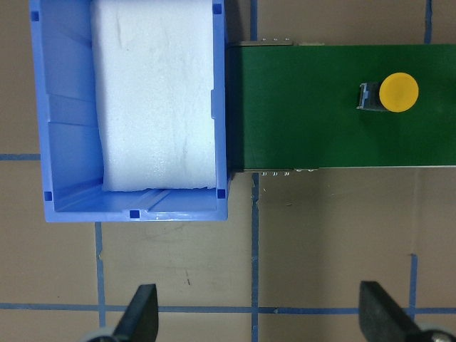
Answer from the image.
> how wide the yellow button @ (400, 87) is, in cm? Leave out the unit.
3.7
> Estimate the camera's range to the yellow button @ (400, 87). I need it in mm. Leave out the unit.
336
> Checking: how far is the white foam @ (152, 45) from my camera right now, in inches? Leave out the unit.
17.8
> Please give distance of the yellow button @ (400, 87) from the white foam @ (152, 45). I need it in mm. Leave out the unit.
313
